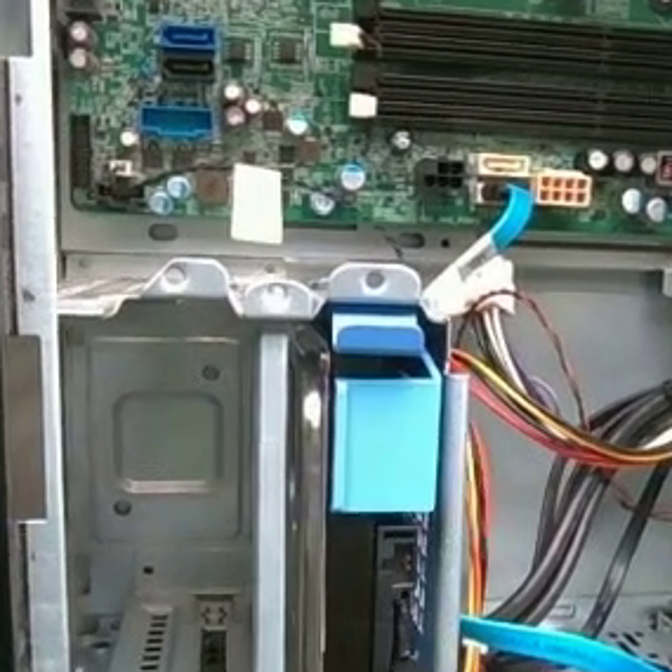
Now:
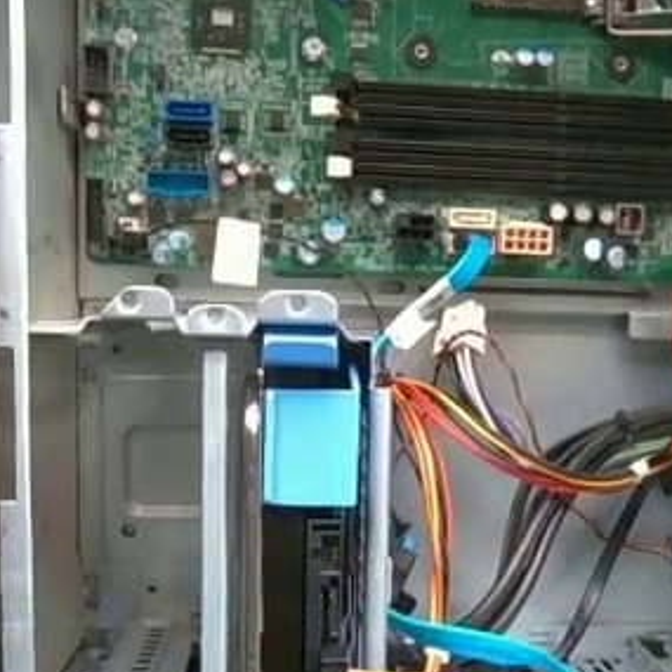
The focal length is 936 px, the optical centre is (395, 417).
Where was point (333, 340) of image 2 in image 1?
[414, 322]
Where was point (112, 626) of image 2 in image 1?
[105, 610]
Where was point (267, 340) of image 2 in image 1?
[338, 322]
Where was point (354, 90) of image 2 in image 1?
[378, 18]
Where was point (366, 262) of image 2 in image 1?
[385, 213]
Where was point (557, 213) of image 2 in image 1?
[596, 161]
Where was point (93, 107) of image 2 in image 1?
[78, 30]
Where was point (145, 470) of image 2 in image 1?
[138, 442]
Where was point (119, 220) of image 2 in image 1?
[109, 163]
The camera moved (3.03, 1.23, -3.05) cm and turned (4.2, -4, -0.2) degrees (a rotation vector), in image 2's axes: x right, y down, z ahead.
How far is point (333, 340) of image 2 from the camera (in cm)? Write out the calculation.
In image 1: (414, 322)
Lens distortion: small
Corrected for the turn = (414, 322) rotated by (-4.2, 4, 0.2) degrees = (480, 391)
Disparity in x = 480 − 333 = 147 px
Pixels from centre = 480 − 395 = 85 px
Depth = (focal length × move right − pixels from centre × move ahead) / disparity = (936 × 3.03 − 85 × (-3.05)) / 147 = (2836.08 − (-259.25)) / 147 = 3095.33 / 147 = 21.1 cm
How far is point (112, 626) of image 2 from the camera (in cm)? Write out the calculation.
In image 1: (105, 610)
Lens distortion: small
Corrected for the turn = (105, 610) rotated by (-4.2, 4, 0.2) degrees = (170, 677)
Disparity in x = 170 − 112 = 58 px
Pixels from centre = 170 − 395 = -225 px
Depth = (focal length × move right − pixels from centre × move ahead) / disparity = (936 × 3.03 − (-225) × (-3.05)) / 58 = (2836.08 − 686.25) / 58 = 2149.83 / 58 = 37.1 cm
